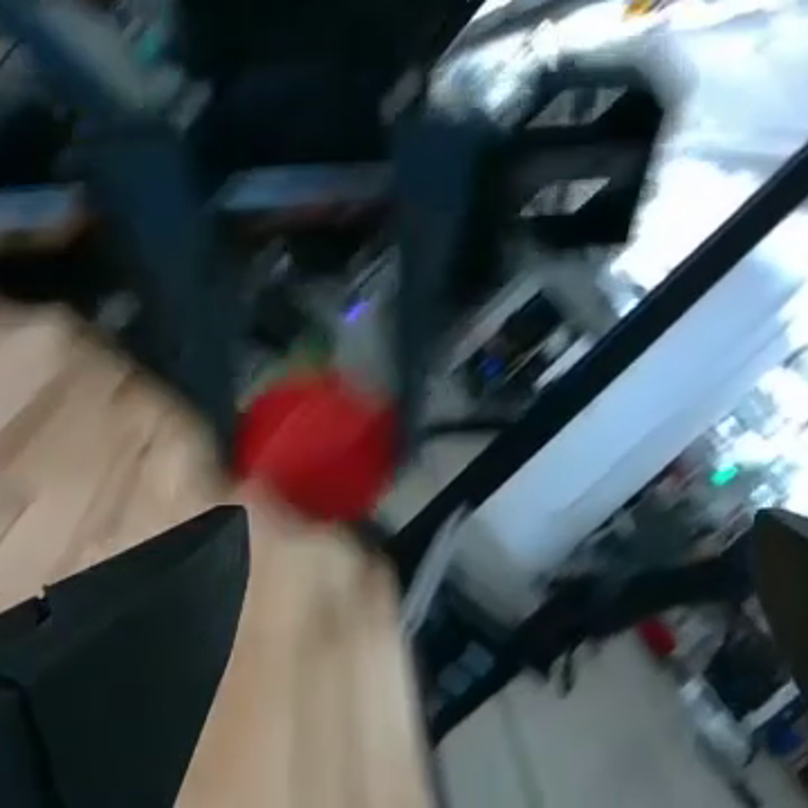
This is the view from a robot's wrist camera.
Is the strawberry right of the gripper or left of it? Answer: left
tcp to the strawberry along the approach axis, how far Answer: 0.018 m
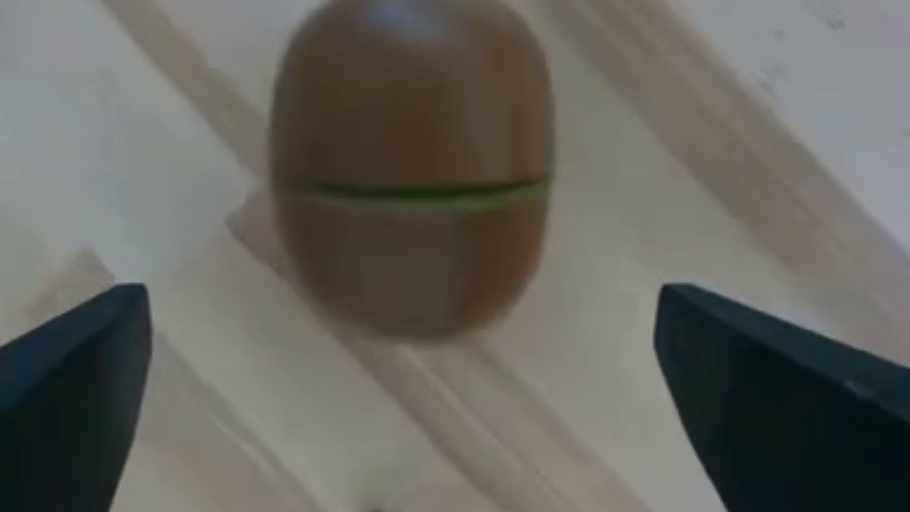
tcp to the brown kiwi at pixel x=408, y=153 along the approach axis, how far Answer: 0.017 m
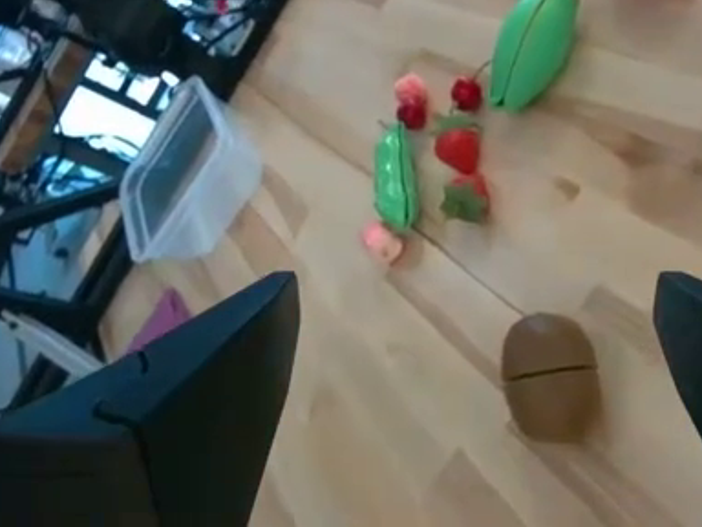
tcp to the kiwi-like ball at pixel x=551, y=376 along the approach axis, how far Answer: 0.148 m
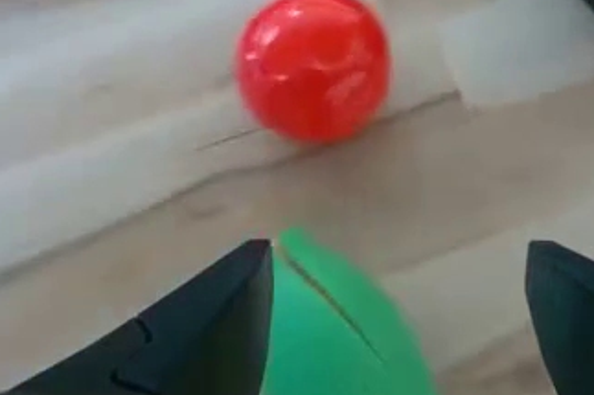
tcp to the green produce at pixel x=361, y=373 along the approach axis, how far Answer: 0.043 m
